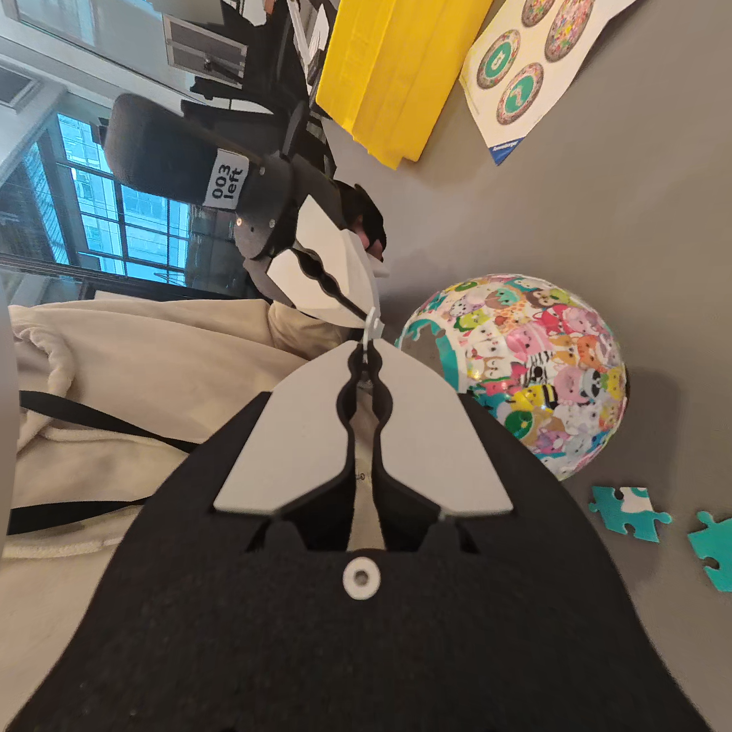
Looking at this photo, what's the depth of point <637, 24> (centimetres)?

I'd say 20.4 centimetres.

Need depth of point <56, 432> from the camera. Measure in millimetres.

Depth: 276 millimetres.

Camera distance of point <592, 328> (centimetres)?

It's about 14.2 centimetres away.

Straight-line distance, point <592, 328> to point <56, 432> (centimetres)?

My estimate is 41.3 centimetres.

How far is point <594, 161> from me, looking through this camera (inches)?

I'd say 8.6 inches.

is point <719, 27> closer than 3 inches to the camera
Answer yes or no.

No

